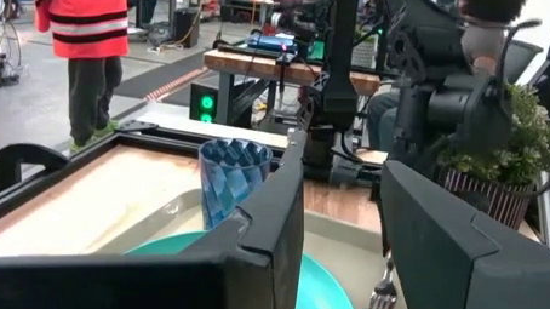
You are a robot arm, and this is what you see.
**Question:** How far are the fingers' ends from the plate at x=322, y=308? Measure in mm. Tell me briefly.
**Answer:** 323mm.

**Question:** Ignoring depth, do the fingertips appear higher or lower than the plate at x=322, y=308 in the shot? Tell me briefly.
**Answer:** The fingertips are higher in the shot.

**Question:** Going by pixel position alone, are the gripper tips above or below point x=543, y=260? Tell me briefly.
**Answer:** In the photo, the gripper tips are above point x=543, y=260.

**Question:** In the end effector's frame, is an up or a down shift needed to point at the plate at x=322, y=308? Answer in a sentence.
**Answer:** It's down in the gripper's frame.

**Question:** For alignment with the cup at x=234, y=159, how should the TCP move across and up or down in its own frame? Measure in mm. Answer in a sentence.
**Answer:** Shift 117mm to the left and 174mm down.

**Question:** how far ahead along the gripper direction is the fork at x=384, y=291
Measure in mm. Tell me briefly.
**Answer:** Something like 247mm.

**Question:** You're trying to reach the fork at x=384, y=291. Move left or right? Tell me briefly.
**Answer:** Right, no doubt.

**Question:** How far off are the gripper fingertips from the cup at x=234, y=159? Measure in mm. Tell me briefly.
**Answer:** Close to 414mm.

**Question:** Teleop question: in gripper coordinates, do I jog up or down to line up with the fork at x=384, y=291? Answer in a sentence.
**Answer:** You'd move down.

